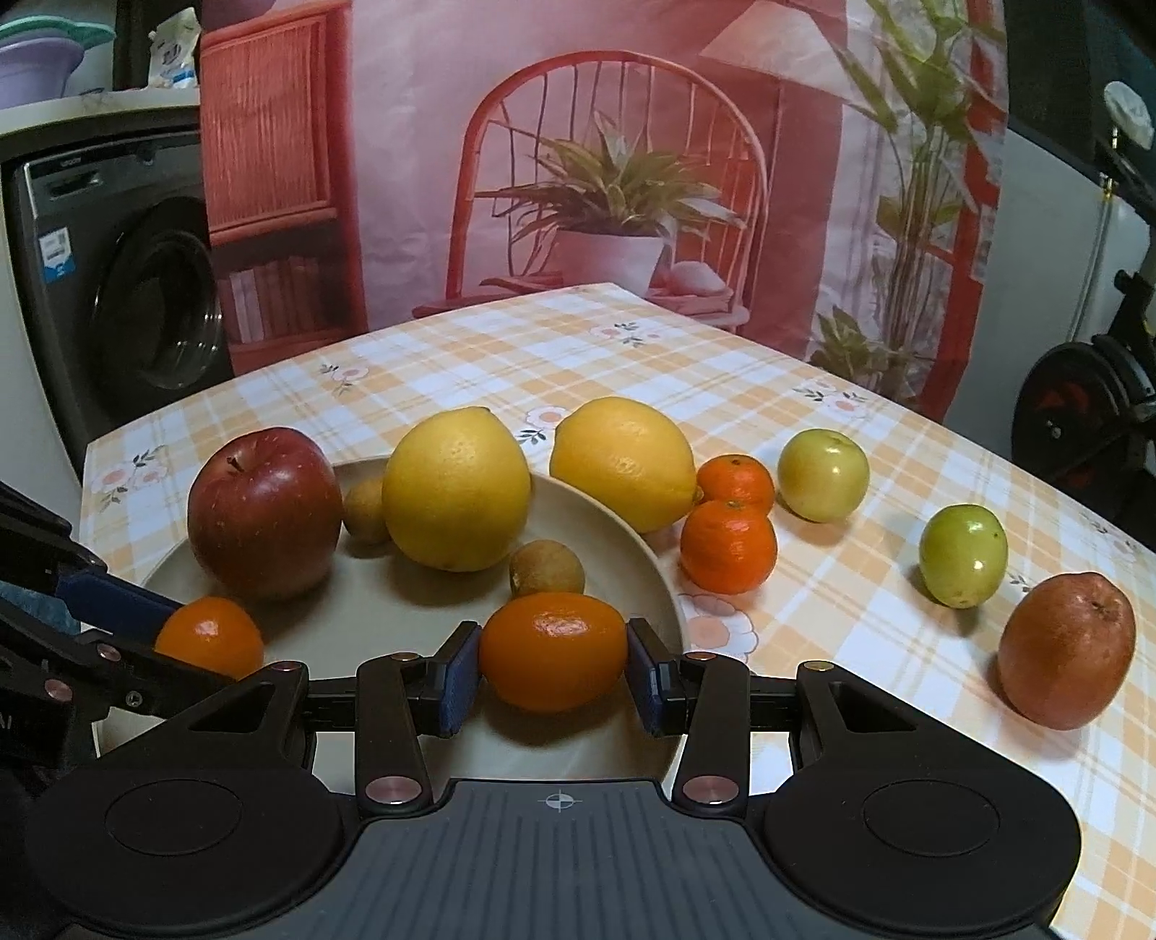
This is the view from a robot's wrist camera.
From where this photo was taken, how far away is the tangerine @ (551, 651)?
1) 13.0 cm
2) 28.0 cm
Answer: 1)
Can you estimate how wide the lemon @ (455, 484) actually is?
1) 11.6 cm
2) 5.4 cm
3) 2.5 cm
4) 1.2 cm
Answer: 2)
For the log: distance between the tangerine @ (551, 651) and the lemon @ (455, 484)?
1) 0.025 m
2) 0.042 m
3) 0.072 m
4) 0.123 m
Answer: 3)
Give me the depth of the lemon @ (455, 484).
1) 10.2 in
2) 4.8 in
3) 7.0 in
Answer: 3)
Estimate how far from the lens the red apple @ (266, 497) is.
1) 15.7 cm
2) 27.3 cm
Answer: 1)
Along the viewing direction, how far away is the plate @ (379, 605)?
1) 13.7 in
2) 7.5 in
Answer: 2)
